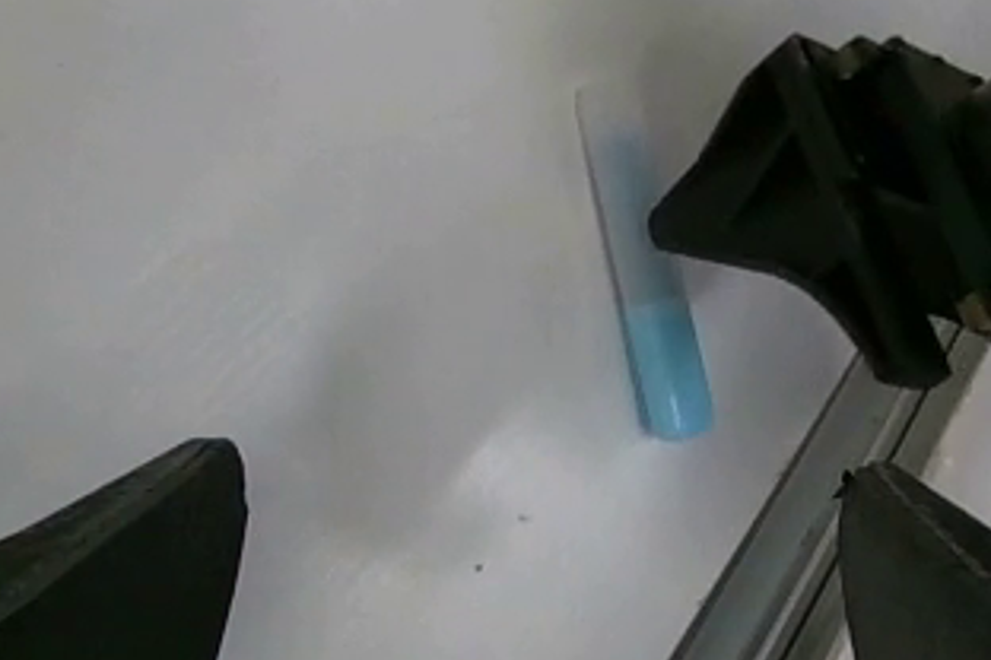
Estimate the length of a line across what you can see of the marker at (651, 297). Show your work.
Actual span ≈ 11.9 cm
Edge pixels: (608, 90), (681, 438)
Span in the image = sqrt((681 - 608)^2 + (438 - 90)^2) = 356 px
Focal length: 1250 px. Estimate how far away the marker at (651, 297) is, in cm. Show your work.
Distance = focal length * actual span / span in the image = 1250 * 11.9 / 356 = 41.8 cm
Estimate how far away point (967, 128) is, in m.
0.316
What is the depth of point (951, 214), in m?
0.308
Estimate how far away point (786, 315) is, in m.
0.467
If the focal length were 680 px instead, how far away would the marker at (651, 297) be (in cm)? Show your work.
Distance = focal length * actual span / span in the image = 680 * 11.9 / 356 = 22.7 cm
